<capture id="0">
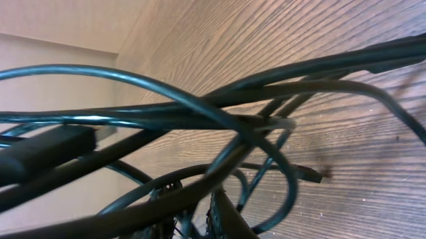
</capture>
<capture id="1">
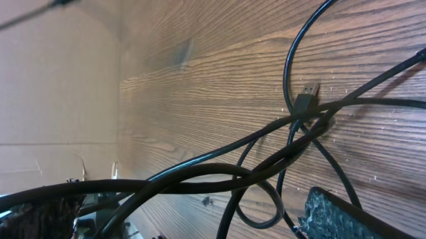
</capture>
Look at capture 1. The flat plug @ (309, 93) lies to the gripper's right.
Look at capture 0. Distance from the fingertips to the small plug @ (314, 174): 17 cm.
